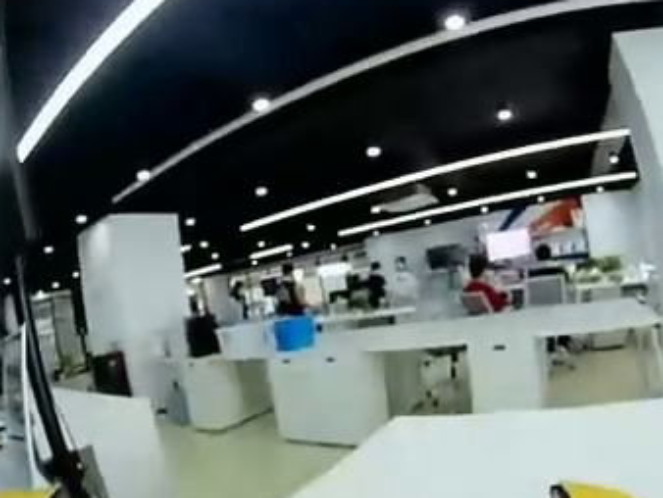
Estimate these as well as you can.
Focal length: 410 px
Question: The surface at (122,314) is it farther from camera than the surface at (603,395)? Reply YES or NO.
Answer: YES.

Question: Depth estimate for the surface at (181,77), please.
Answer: I'd estimate 2.77 m.

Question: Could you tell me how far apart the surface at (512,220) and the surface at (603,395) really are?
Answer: 3.31 m

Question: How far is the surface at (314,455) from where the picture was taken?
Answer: About 2.72 m.

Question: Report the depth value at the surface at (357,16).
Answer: I'd say 2.44 m.

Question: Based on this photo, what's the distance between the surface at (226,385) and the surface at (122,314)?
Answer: I'd say 1.55 m.

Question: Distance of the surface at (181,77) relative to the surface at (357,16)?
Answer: Roughly 1.33 m in a straight line.

